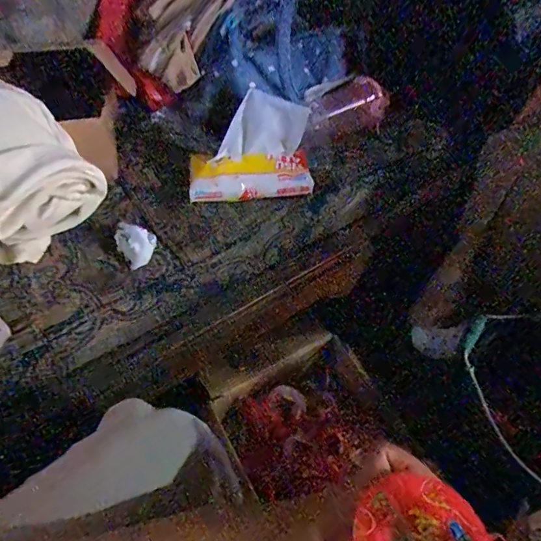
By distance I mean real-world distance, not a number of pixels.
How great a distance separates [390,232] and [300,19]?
383 millimetres

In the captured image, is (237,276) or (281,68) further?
(281,68)

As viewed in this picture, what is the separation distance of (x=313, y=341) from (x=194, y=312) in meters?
0.228

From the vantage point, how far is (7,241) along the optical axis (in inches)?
20.49

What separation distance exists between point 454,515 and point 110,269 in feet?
1.464

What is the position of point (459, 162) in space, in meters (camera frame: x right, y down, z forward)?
(0.296, -0.169, 0.691)

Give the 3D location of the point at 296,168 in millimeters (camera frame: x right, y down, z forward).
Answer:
(38, -150, 644)

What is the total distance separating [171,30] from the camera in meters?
0.720

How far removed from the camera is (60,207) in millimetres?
527

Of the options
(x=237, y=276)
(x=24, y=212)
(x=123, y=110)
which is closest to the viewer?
(x=24, y=212)

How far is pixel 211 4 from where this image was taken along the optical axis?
73.2cm

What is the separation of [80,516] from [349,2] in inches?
31.01

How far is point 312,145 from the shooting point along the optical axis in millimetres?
685

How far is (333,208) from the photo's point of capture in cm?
65.2

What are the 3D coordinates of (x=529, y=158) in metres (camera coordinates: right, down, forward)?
(0.374, -0.161, 0.637)

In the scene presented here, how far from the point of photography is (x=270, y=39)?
729 millimetres

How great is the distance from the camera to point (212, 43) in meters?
0.729

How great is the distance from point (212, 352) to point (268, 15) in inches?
21.58

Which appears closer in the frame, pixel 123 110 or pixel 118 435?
pixel 118 435

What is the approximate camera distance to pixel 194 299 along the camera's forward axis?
1.864ft

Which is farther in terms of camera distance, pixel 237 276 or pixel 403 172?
pixel 403 172

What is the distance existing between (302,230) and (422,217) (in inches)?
7.89

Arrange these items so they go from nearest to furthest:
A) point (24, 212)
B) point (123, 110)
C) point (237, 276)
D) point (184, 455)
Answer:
point (184, 455)
point (24, 212)
point (237, 276)
point (123, 110)
